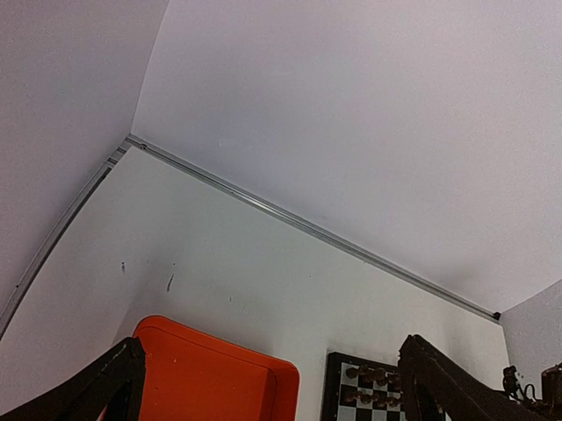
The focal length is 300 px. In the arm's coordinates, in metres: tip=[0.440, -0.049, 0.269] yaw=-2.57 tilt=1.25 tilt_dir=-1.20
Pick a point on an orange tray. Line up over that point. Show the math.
Orange tray: pixel (202, 377)
Spot straight below the gripper: (153, 397)
Error right in the image ≈ 0.052 m
Error up in the image ≈ 0.034 m
Image right, in the arm's axes = (cos(yaw), sin(yaw)) = (cos(-2.57), sin(-2.57)) = (-0.841, -0.541)
Image up, in the arm's axes = (-sin(yaw), cos(yaw)) = (0.541, -0.841)
Move = error right * image right + error up * image up = 0.052 * (-0.841, -0.541) + 0.034 * (0.541, -0.841) = (-0.025, -0.057) m
New position = tip + move = (0.440, -0.049) + (-0.025, -0.057) = (0.415, -0.106) m
Length of the move = sqrt((-0.025)^2 + (-0.057)^2) = 0.062 m
Lined up before moving (within 0.02 m)? 0.062 >= 0.02, so no
